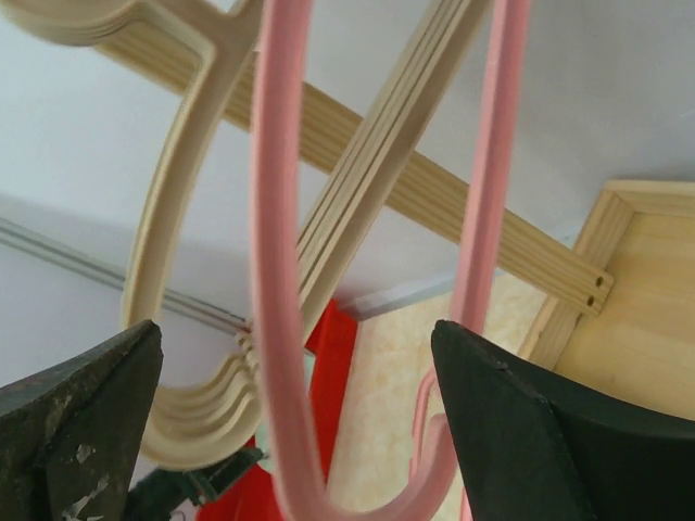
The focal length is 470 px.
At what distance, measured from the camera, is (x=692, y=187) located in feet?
1.487

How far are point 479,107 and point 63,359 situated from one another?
776mm

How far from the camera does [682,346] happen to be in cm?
44.4

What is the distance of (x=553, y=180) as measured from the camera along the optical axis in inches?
21.39

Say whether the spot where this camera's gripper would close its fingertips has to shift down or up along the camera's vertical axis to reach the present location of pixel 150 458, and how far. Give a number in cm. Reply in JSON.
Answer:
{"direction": "down", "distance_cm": 8.8}

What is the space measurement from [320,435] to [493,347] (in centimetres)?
68.2

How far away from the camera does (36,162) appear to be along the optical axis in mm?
632

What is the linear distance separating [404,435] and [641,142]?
0.450 m

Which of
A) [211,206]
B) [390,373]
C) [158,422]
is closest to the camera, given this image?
[158,422]

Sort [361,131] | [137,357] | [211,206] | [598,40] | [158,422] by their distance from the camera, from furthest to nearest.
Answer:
[211,206], [598,40], [361,131], [158,422], [137,357]

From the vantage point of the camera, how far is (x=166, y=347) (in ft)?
2.993

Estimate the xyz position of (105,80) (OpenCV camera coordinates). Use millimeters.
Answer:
(-268, -199, 498)

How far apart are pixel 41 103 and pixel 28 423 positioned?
0.601 m

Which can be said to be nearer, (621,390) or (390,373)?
(621,390)

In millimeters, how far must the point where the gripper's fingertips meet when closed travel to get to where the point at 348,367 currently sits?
674

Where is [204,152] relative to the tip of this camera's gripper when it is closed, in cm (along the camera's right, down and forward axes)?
(-5.7, -7.6, 8.4)

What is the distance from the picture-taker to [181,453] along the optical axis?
25.2 centimetres

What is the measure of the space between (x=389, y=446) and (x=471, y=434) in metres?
0.593

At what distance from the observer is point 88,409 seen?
9.3 cm

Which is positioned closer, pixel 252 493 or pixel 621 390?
pixel 621 390

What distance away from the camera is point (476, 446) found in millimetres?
115

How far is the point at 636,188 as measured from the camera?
493mm

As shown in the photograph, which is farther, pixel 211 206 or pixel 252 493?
pixel 252 493

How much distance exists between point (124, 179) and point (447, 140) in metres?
0.444

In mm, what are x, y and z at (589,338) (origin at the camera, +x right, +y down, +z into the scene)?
(252, 81, 509)

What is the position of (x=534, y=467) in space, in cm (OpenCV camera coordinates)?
(3.4, 3.7, 8.7)

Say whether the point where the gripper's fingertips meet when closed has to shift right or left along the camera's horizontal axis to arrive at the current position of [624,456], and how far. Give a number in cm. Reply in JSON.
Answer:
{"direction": "right", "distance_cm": 5.1}
